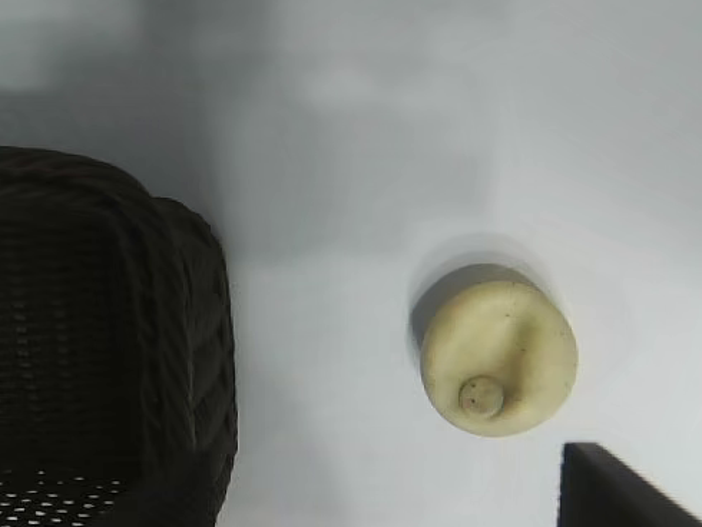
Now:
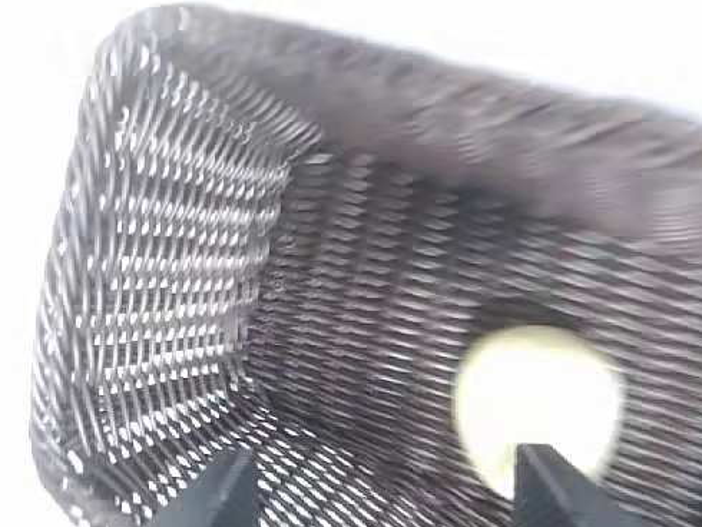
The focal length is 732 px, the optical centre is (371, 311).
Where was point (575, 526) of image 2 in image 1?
on the gripper
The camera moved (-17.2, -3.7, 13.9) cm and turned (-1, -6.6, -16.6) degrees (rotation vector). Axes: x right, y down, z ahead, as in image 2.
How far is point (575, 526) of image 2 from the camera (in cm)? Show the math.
In image 1: it moves with the camera, so can't triangulate
Estimated depth ~ 9.2 cm
